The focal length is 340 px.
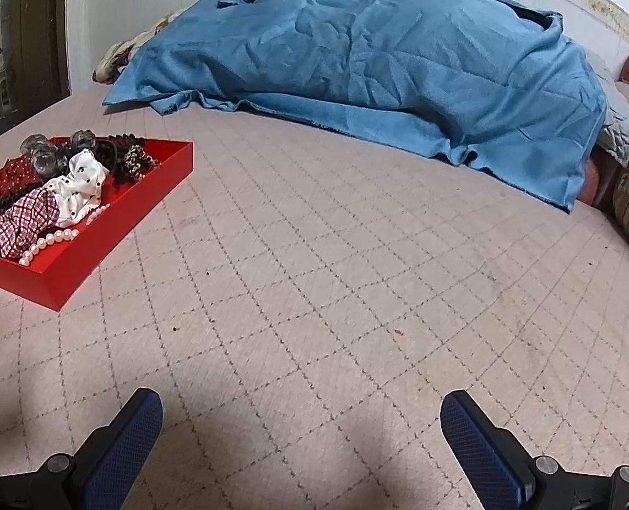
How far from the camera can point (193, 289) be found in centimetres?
21.9

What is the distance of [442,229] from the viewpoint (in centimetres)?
33.5

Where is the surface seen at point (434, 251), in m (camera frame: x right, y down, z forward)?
(0.112, -0.005, 0.302)

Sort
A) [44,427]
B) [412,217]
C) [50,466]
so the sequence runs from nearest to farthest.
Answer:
1. [50,466]
2. [44,427]
3. [412,217]

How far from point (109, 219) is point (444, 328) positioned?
0.867 ft

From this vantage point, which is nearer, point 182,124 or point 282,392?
point 282,392

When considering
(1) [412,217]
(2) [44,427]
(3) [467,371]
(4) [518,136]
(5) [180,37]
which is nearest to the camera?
(2) [44,427]

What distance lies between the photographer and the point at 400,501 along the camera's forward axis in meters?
0.125

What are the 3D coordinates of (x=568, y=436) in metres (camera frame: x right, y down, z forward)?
(0.173, 0.114, 0.154)

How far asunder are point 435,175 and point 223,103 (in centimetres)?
42.5

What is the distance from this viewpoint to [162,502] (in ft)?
0.357

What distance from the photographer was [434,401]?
0.175m

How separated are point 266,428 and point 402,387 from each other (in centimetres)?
8.2

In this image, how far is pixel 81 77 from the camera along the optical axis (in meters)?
0.951

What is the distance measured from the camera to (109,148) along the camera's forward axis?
1.032 ft

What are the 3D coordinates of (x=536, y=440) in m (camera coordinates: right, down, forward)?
(0.142, 0.110, 0.154)

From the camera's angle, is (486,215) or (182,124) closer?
(486,215)

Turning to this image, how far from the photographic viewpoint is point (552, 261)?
326 millimetres

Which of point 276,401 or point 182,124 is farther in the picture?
point 182,124

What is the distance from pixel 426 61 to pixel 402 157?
195mm

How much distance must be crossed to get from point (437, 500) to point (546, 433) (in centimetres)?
9.6

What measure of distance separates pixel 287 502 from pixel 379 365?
98 mm

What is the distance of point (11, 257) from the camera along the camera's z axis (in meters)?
0.194
